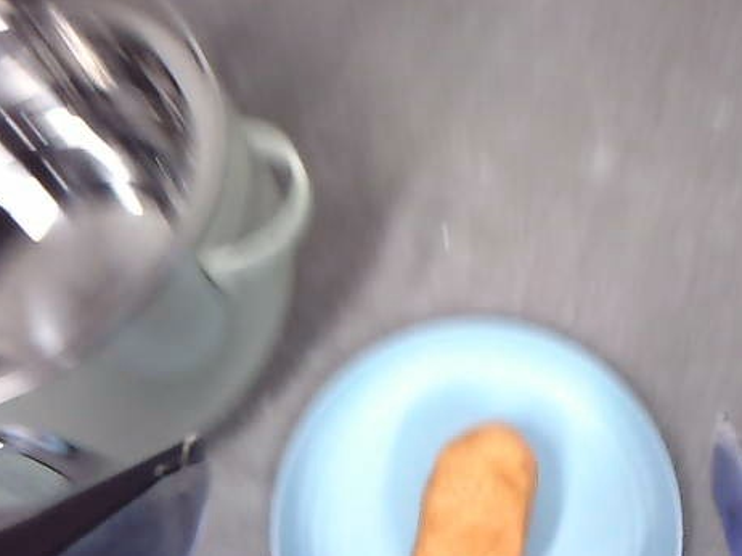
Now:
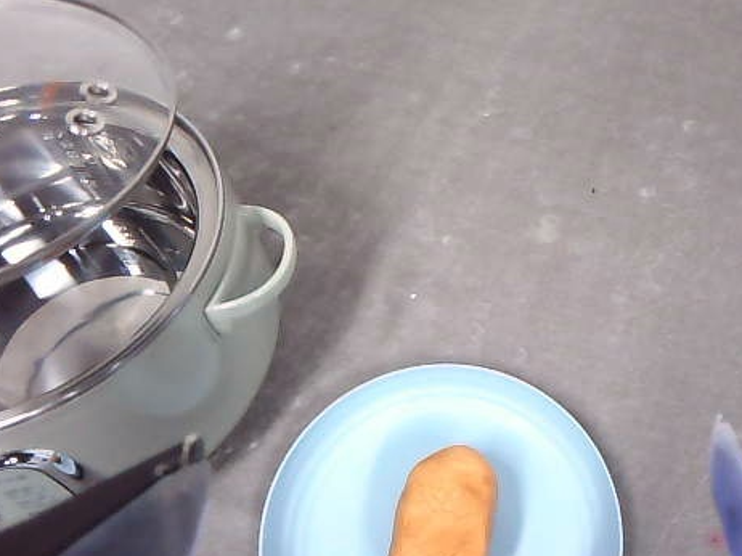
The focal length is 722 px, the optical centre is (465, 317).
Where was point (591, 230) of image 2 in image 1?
[655, 163]
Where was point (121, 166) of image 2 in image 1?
[110, 84]
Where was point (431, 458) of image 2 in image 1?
[461, 439]
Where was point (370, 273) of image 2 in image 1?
[396, 210]
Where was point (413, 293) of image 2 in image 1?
[445, 231]
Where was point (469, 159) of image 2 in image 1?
[513, 72]
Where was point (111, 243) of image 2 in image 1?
[104, 173]
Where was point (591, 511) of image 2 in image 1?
[644, 500]
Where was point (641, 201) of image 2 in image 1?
[715, 128]
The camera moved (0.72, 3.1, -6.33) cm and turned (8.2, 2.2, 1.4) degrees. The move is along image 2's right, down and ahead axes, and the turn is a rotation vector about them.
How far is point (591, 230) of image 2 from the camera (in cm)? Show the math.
Match in image 1: (655, 163)
Lens distortion: small
Without the rotation = (655, 163) rotated by (-8.2, -2.2, -1.4) degrees = (620, 265)
Shift in y = 265 − 230 = 35 px
Pixels from centre = 265 − 317 = -52 px
Depth = (focal length × move down − pixels from centre × move ahead) ÷ shift = (722 × 3.1 − (-52) × (-6.33)) ÷ 35 = (2238.2 − 329.16) ÷ 35 = 1909.04 ÷ 35 = 54.5 cm
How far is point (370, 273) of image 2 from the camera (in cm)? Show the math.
Match in image 1: (396, 210)
Lens distortion: small
Without the rotation = (396, 210) rotated by (-8.2, -2.2, -1.4) degrees = (367, 316)
Shift in y = 316 − 273 = 43 px
Pixels from centre = 316 − 317 = -1 px
Depth = (focal length × move down − pixels from centre × move ahead) ÷ shift = (722 × 3.1 − (-1) × (-6.33)) ÷ 43 = (2238.2 − 6.33) ÷ 43 = 2231.87 ÷ 43 = 51.9 cm
